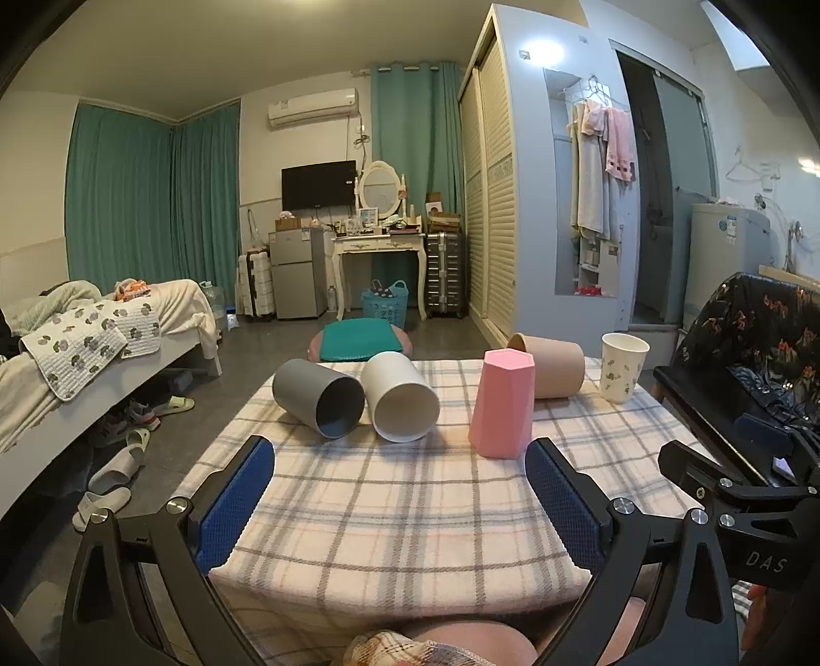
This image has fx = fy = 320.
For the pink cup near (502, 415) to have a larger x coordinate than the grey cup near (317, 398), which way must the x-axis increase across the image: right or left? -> Right.
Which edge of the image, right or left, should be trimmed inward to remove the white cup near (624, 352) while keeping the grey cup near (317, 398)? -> Right.
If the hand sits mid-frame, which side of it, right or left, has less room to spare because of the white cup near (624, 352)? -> Right.
